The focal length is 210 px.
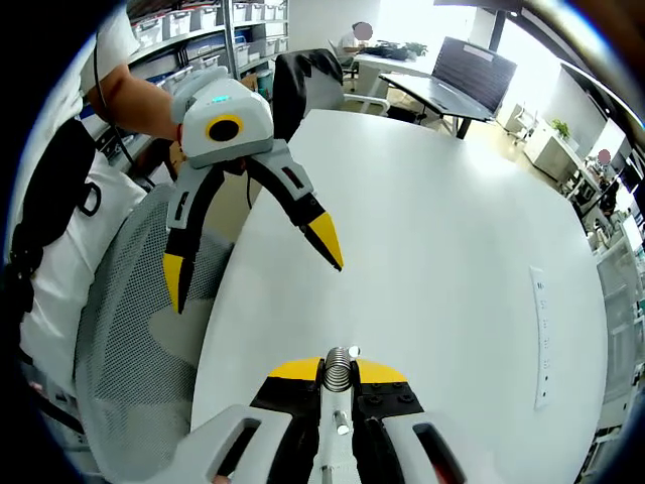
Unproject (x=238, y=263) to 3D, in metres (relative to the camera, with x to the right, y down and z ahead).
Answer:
(-0.136, 0.009, 0.290)

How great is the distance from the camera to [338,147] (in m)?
0.426

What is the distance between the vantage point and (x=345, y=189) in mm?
365

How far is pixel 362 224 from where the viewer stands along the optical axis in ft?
1.082

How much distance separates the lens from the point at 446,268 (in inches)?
11.79

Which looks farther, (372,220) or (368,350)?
(372,220)

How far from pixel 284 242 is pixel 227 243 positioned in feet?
0.317

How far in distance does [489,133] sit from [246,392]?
378.8cm

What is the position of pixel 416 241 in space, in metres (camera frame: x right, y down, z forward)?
(0.134, -0.026, 0.319)

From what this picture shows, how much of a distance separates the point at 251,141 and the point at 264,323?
0.209 meters

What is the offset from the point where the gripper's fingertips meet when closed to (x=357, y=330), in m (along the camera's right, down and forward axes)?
(0.028, 0.029, 0.130)

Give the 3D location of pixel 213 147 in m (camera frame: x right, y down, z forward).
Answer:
(-0.090, -0.084, 0.129)

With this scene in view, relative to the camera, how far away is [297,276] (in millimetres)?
286

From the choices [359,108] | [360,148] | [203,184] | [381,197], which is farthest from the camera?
[359,108]

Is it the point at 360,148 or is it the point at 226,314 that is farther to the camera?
the point at 360,148

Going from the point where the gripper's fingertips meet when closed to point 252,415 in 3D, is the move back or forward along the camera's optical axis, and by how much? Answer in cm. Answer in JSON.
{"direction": "back", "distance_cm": 7.6}

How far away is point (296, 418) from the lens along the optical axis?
2.12 inches

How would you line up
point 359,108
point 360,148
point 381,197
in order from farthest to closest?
point 359,108, point 360,148, point 381,197

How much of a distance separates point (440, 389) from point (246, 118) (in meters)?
0.353

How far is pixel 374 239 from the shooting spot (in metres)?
0.318

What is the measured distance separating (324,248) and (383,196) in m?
0.232

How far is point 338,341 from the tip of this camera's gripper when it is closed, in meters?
0.130

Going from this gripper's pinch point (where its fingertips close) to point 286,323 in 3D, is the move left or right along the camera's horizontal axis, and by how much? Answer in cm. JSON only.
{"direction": "left", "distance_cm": 6.1}

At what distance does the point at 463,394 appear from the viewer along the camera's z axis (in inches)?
8.29

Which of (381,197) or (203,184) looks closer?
(203,184)

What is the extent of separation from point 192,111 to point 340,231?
0.257m

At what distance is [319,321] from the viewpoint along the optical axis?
0.260 m
